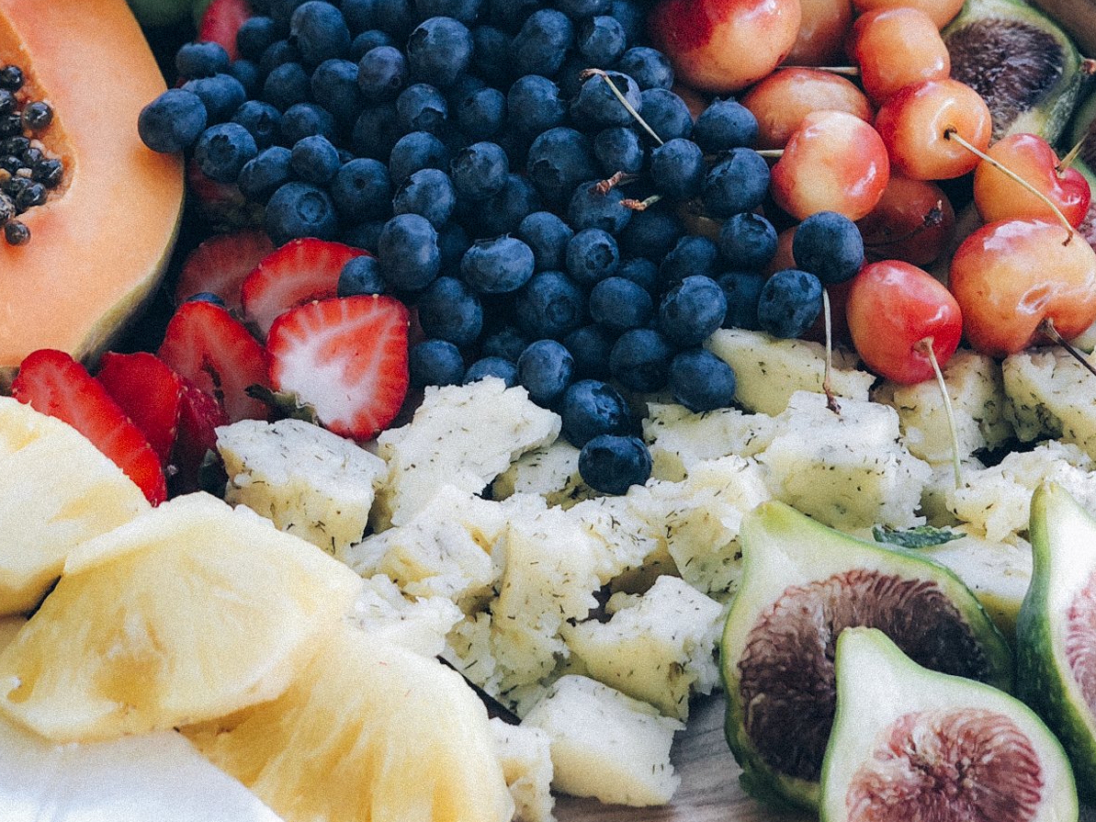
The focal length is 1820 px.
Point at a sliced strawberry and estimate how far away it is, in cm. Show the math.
Pixel: (89, 414)
Edges: (23, 357), (166, 488)
Size in pixels = √((166 − 23)² + (488 − 357)²) = 194 px
Actual size ≈ 3.3 cm
Depth = focal length × actual size ÷ size in pixels = 1820 × 3.3 ÷ 194 = 31.0 cm
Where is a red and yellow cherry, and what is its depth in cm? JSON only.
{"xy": [1024, 284], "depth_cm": 32.4}
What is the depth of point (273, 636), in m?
0.267
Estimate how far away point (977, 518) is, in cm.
30.9
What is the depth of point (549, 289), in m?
0.331
